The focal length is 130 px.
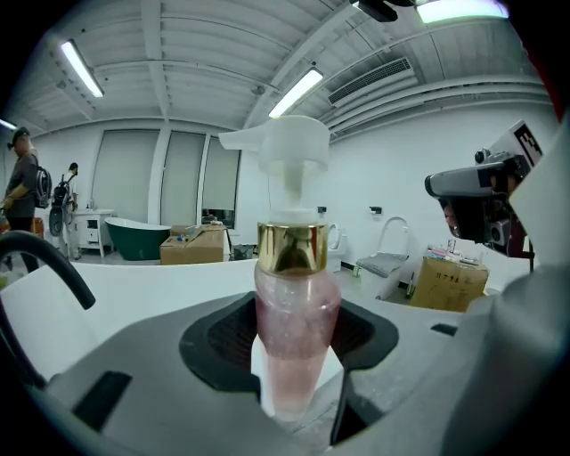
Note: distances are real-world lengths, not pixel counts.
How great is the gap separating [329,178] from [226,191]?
2.361 metres

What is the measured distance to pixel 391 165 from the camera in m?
1.688

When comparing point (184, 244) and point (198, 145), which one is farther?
point (198, 145)

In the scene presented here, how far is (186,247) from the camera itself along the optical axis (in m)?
1.321

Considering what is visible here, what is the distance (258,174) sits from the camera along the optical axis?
10.461ft

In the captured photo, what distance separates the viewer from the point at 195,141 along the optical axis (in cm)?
236.7

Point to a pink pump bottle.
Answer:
(295, 334)

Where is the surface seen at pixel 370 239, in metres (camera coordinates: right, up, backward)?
(1.383, -0.191, -2.027)

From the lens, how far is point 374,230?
1.968 meters

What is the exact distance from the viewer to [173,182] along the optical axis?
7.433 ft

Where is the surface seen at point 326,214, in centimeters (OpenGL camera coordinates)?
(85.7, 29.2, -283.6)

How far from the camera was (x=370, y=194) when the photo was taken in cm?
201.5

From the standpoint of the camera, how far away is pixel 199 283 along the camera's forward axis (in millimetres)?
568

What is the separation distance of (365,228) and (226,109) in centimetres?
351.2

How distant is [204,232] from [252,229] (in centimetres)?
179.1

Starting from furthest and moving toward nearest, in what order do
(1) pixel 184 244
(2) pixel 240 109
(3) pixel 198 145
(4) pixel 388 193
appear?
(3) pixel 198 145
(2) pixel 240 109
(4) pixel 388 193
(1) pixel 184 244

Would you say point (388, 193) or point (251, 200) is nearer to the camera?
point (388, 193)

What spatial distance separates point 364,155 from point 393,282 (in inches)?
83.01
